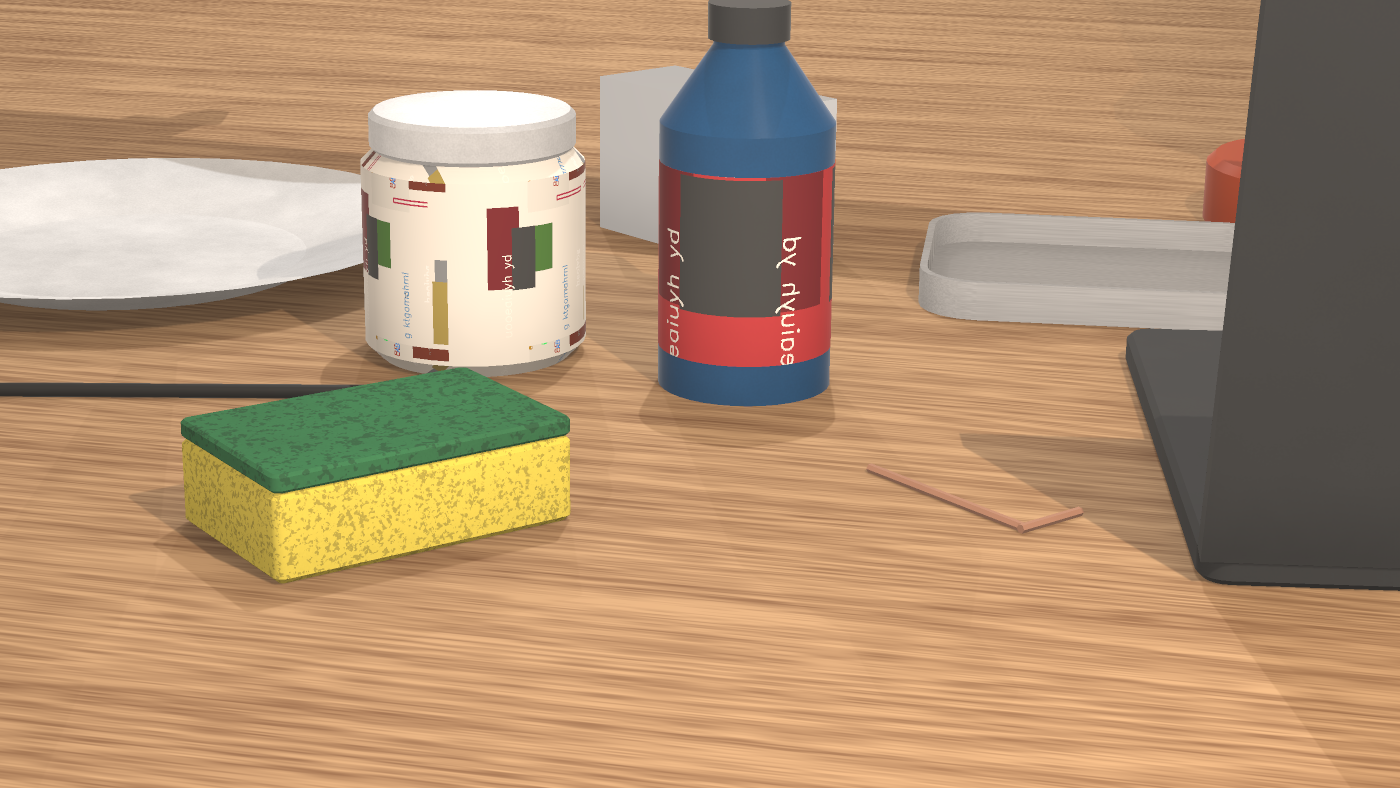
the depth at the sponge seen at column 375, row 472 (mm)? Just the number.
755
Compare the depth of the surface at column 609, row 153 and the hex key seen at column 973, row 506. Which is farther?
surface at column 609, row 153
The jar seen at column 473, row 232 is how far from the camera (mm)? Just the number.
928
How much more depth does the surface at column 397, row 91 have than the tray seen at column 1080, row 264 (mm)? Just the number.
396
